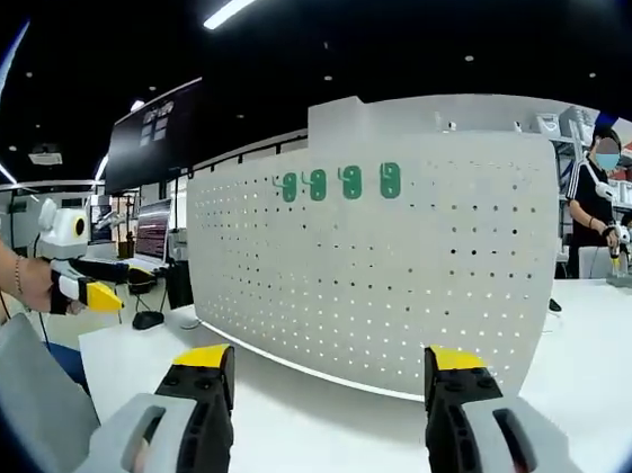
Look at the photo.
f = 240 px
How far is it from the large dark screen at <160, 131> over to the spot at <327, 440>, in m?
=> Roughly 0.964 meters.
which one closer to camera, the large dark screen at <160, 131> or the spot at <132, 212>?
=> the large dark screen at <160, 131>
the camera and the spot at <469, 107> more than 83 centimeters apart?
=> yep
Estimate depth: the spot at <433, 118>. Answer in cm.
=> Somewhere near 231.6 centimeters.
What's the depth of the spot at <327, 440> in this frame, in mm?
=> It's about 216 millimeters away.
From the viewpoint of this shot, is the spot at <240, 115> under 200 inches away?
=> yep
